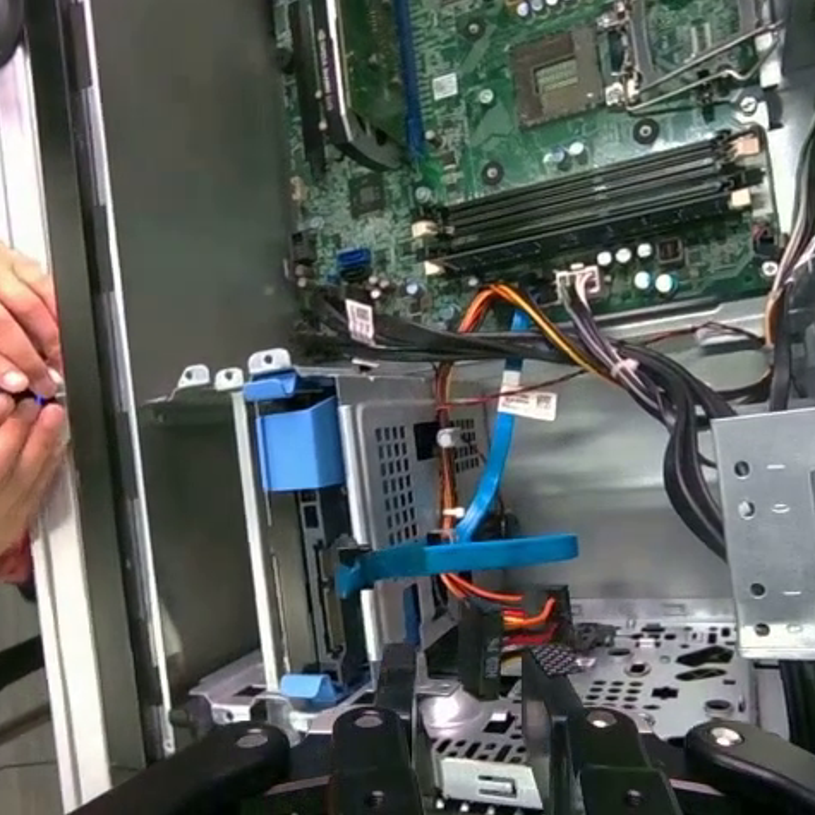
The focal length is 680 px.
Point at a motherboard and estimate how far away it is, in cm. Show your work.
Location: (570, 96)
Endpoints: (290, 160), (766, 160)
Span in pixels = 766 - 290 = 476 px
Physical span ≈ 25.0 cm
Depth = focal length · physical span / span in pixels = 680 · 25.0 / 476 = 35.7 cm
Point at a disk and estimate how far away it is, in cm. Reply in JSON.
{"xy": [297, 446], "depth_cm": 22.9}
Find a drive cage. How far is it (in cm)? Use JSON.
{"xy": [400, 476], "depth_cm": 26.6}
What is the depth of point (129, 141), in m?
0.27
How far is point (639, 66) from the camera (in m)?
0.31
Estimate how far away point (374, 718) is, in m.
0.12
